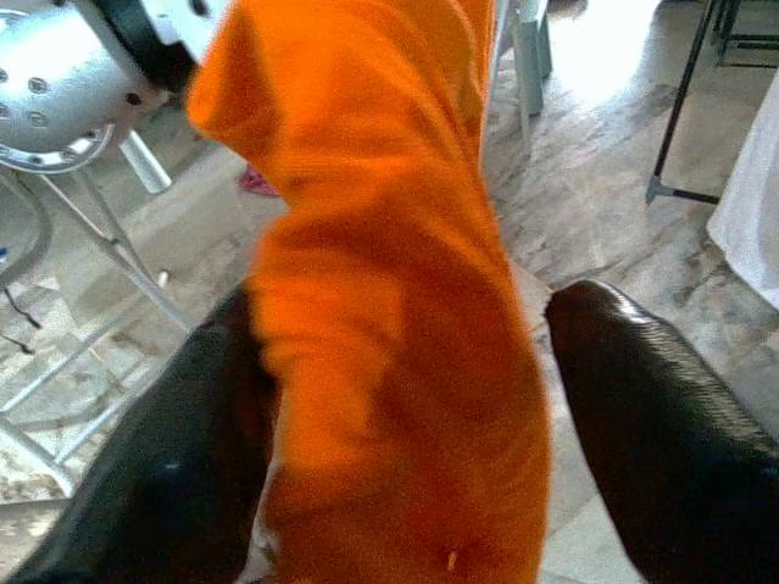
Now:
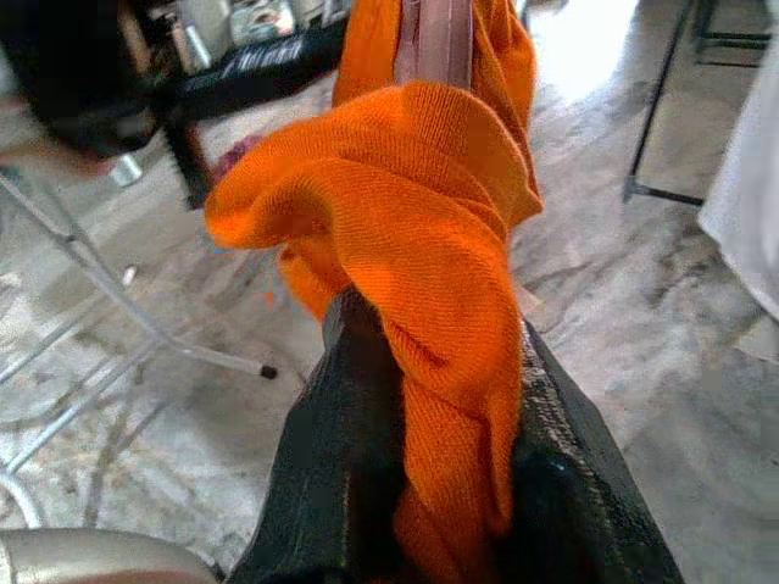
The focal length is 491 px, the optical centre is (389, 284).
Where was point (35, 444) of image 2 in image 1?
[79, 439]
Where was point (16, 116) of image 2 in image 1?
moved
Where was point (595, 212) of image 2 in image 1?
[619, 213]
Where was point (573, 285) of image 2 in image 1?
hidden
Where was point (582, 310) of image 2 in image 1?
hidden
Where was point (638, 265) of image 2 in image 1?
[664, 264]
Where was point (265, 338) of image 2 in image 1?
hidden
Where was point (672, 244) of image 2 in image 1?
[698, 244]
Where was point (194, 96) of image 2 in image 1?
moved
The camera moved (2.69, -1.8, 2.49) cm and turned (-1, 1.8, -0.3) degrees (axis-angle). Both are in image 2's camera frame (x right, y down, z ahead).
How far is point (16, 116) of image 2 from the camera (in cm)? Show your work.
Match in image 1: it moved, so can't triangulate
Depth ≈ 11.4 cm
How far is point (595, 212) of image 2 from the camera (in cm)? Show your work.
Match in image 1: (619, 213)
Lens distortion: small
With the camera's turn undone = (619, 213) rotated by (1, -1.8, 0.3) degrees = (601, 206)
Disparity in x = 601 - 595 = 6 px, too small to triangulate
Depth ≈ 119.0 cm
